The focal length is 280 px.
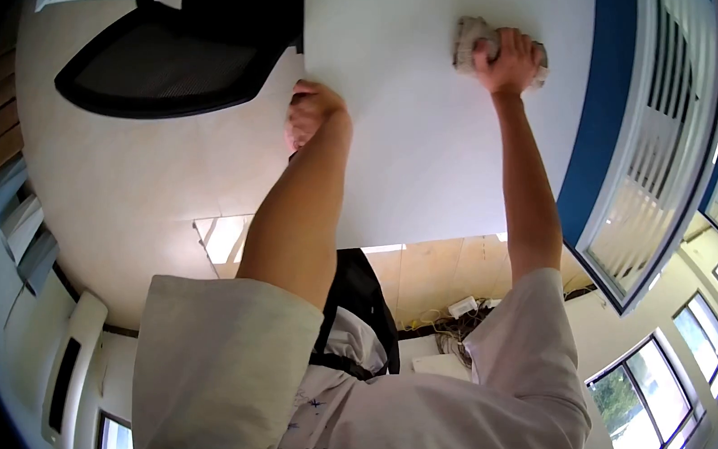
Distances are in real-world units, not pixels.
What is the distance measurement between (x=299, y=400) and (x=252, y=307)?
0.157m

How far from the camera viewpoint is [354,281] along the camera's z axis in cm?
70.7

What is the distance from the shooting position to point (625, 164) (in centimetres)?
37.6

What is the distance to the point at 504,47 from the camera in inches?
13.28

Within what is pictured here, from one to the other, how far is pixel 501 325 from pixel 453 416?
14.1 cm

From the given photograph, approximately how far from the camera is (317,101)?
1.310 feet

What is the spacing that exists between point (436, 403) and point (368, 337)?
0.360 meters

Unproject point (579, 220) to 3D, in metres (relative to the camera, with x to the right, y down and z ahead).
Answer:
(0.530, -0.007, 0.517)

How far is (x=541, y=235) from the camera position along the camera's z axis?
0.304 metres

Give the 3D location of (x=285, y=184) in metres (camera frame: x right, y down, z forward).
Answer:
(-0.062, -0.033, 0.227)

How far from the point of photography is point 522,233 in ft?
1.048

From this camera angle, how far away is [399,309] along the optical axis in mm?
2119

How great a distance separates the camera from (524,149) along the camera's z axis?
35.0cm

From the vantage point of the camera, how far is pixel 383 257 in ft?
5.783

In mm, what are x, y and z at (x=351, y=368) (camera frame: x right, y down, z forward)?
(-20, 269, 472)
